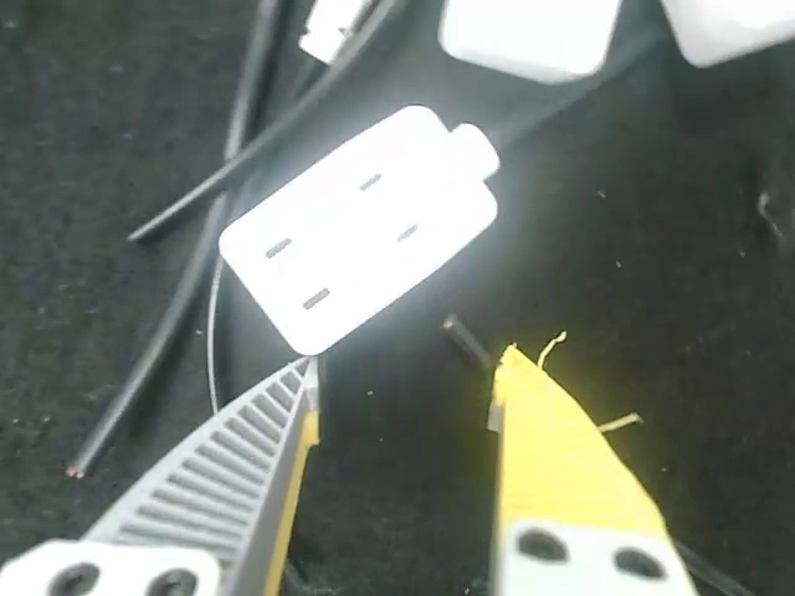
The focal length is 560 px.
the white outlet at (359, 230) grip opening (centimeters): 3.1
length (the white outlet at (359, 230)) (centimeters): 5.8
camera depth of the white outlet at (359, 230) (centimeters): 11.1
